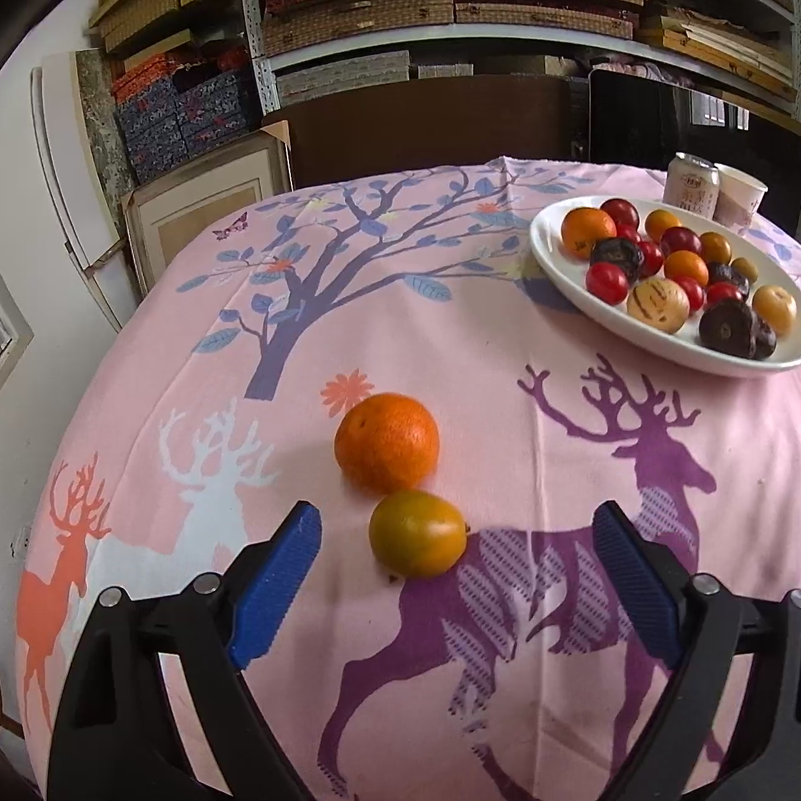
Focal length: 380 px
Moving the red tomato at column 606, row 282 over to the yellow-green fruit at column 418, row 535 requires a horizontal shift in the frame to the left.
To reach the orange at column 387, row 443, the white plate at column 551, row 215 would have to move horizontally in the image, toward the left.
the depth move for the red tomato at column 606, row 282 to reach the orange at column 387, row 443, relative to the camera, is closer
